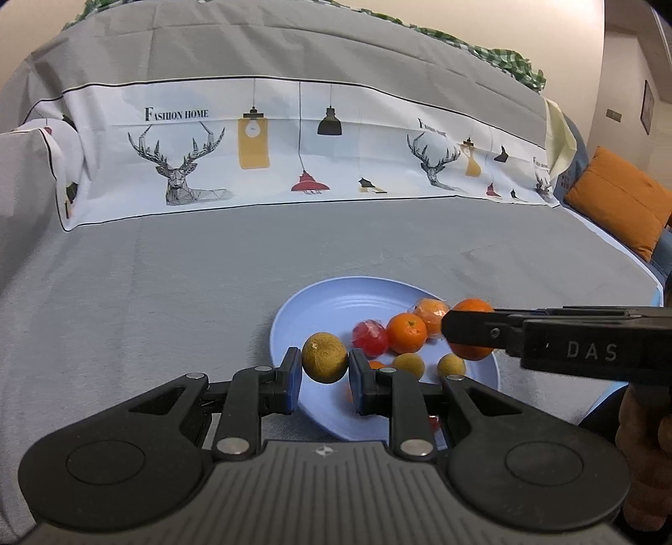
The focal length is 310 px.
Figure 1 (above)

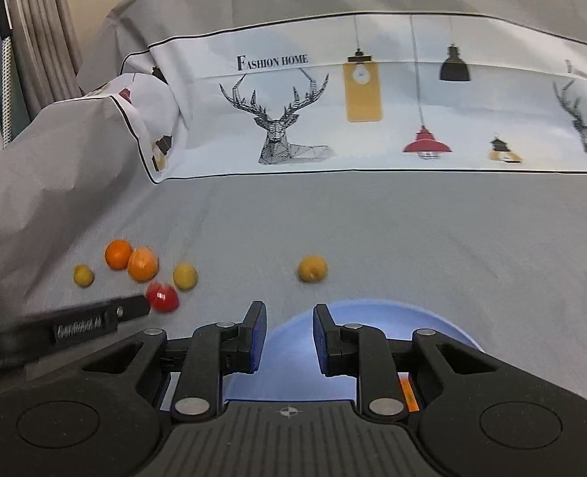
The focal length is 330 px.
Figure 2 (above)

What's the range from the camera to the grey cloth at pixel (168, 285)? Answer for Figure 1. approx. 12.1 in
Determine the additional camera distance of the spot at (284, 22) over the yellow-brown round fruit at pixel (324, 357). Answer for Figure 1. approx. 13.7 in
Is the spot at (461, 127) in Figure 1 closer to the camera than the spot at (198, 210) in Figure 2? no
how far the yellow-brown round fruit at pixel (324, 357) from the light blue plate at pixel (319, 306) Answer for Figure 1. approx. 6.2 in
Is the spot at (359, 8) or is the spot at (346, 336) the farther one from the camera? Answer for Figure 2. the spot at (359, 8)
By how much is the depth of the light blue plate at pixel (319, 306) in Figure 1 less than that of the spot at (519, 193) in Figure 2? 3.1 in
